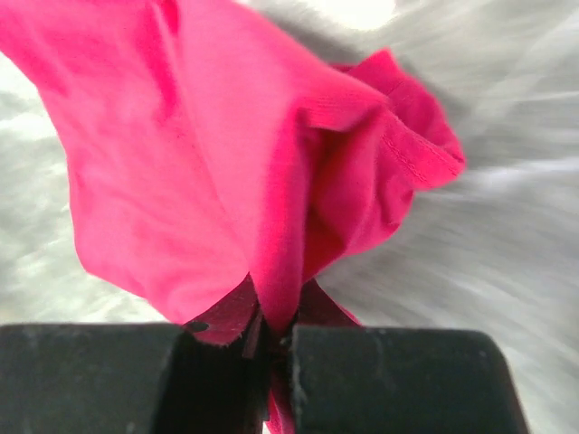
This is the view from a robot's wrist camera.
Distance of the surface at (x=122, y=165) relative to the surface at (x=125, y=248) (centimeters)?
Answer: 5.4 centimeters
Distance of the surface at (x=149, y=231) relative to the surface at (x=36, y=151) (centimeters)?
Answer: 13.5 centimeters
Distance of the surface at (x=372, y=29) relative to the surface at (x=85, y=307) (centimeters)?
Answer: 33.7 centimeters
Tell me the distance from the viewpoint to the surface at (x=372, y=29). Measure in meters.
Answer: 0.160 meters
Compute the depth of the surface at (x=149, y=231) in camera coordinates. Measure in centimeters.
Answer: 21.9 centimeters
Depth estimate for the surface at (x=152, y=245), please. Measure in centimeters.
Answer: 22.0 centimeters
